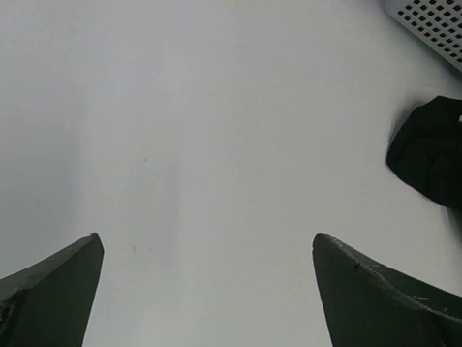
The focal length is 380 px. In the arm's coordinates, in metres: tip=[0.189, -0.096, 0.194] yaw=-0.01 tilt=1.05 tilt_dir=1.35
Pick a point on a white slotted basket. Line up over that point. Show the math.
White slotted basket: at (432, 0)
Going straight down, the gripper lands at: (136, 246)
Offset right in the image ~ 0.297 m
Offset up in the image ~ 0.257 m
Image right, in the arm's axes = (cos(yaw), sin(yaw)) = (cos(-0.01), sin(-0.01)) = (1.000, -0.010)
Image up, in the arm's axes = (-sin(yaw), cos(yaw)) = (0.010, 1.000)
Move = offset right * image right + offset up * image up = 0.297 * (1.000, -0.010) + 0.257 * (0.010, 1.000) = (0.300, 0.254) m
Target = tip + move = (0.189, -0.096) + (0.300, 0.254) = (0.489, 0.158) m
Distance to move = sqrt(0.300**2 + 0.254**2) = 0.393 m
Lined up before moving (within 0.02 m)? 0.393 >= 0.02, so no
